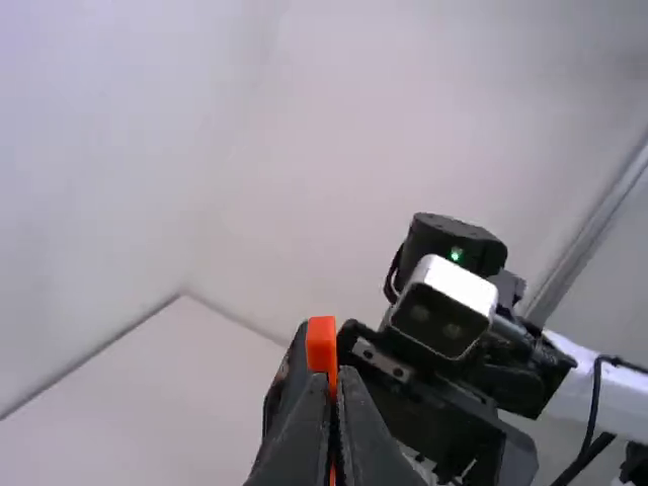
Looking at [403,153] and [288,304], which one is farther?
[288,304]

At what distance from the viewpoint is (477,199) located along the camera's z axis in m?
0.867

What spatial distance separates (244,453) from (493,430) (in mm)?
606

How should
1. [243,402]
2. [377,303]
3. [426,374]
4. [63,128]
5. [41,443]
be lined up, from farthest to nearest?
1. [377,303]
2. [243,402]
3. [41,443]
4. [63,128]
5. [426,374]

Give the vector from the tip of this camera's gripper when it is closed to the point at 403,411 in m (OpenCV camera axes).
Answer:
(0.039, 0.057, 0.124)

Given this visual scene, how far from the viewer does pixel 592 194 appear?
82.6 centimetres

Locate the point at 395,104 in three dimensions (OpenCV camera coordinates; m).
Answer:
(0.134, -0.305, 0.846)

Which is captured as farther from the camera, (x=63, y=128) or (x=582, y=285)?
(x=582, y=285)

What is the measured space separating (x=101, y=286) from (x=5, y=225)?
0.252 metres

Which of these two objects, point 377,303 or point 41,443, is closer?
point 41,443

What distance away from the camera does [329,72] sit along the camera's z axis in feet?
2.788

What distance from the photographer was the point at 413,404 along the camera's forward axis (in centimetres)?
21.5

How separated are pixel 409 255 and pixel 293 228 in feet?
2.265

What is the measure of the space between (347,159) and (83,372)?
0.664m

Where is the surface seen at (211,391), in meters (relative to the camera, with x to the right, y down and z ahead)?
(-0.243, 0.289, 0.787)

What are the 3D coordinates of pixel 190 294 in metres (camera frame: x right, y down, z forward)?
(-0.376, 0.125, 1.046)

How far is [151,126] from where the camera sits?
2.008 feet

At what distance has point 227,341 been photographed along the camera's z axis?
3.122 feet

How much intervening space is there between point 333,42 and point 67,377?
0.818 metres

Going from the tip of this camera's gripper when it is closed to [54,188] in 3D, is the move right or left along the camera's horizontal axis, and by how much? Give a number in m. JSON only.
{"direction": "left", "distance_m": 0.348}

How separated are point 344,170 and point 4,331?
2.175ft

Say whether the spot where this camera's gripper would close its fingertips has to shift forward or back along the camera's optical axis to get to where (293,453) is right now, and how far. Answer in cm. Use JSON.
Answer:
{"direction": "back", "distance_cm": 3.6}

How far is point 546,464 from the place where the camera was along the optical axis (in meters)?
0.962

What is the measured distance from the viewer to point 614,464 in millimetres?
892

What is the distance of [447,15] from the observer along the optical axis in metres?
0.787

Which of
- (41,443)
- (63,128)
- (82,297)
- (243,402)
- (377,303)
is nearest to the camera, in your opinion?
(63,128)

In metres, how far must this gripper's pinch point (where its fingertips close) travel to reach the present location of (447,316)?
0.109
